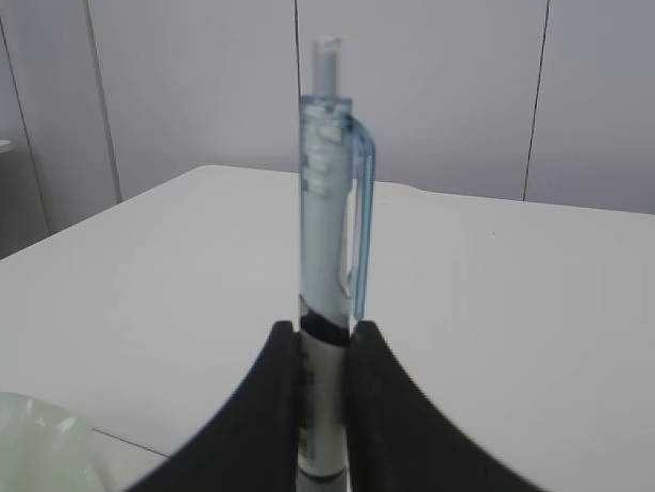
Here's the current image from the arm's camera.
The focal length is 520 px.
depth of the spot at pixel (27, 119) (cm) = 133
the spot at pixel (600, 438) camera distance (cm) = 37
the spot at pixel (67, 258) or the spot at pixel (224, 399) in front = spot at pixel (224, 399)
Distance (the spot at pixel (622, 252), the spot at pixel (67, 258)) (cm) = 67
